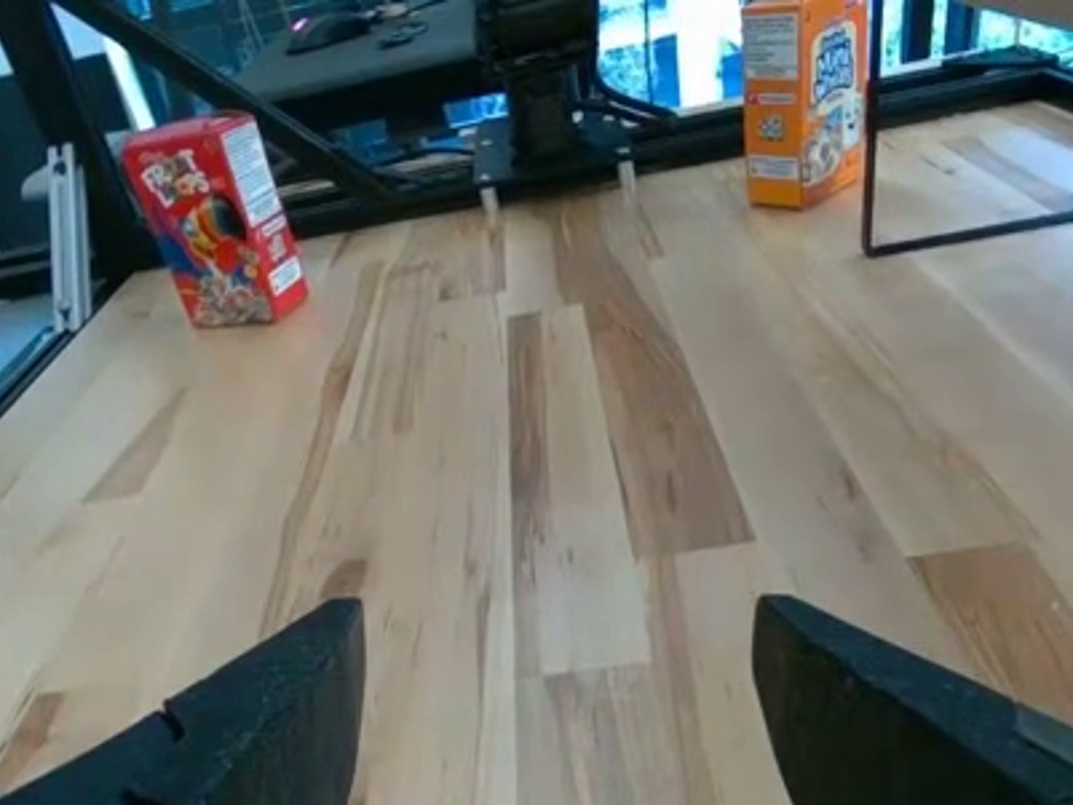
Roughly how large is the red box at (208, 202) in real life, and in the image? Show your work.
Physical size ≈ 12.5 cm
Opposite edges: (183, 122), (246, 321)
Size in the image = √((246 − 183)² + (321 − 122)²) = 209 px
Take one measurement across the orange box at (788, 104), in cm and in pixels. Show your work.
Physical size ≈ 7.7 cm
Opposite edges: (745, 104), (862, 104)
Size in the image = 862 − 745 = 117 px
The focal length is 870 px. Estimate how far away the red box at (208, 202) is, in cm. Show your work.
Depth = focal length × physical size ÷ size in the image = 870 × 12.5 ÷ 209 = 52.0 cm
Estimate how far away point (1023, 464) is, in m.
0.316
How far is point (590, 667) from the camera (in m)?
0.277
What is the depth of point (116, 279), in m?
0.727
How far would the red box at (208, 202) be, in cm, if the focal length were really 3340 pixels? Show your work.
Depth = focal length × physical size ÷ size in the image = 3340 × 12.5 ÷ 209 = 199.8 cm
